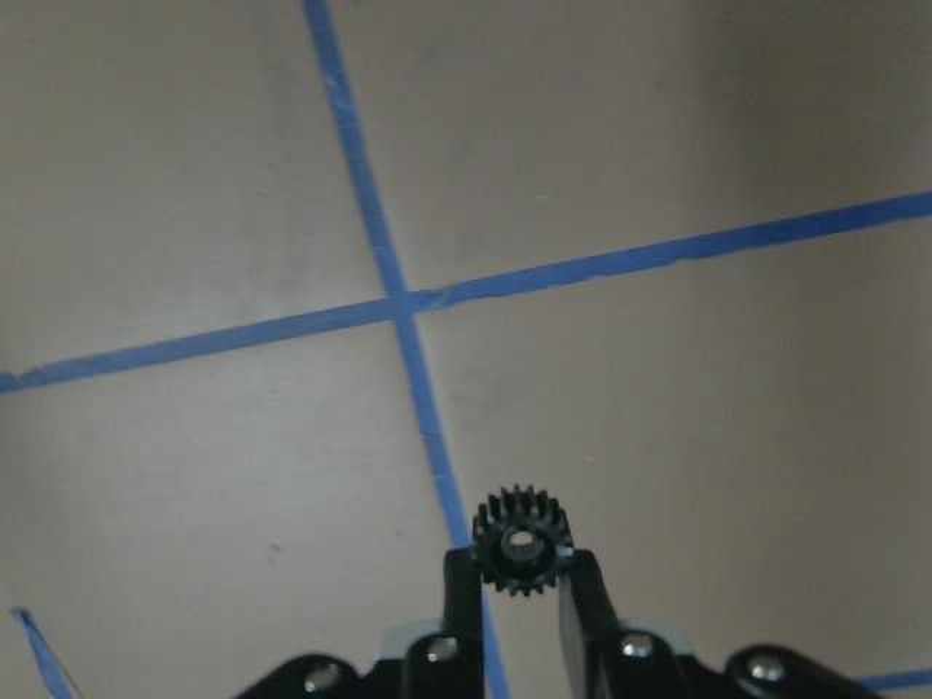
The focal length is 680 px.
The small black bearing gear has a depth from the camera of six inches.
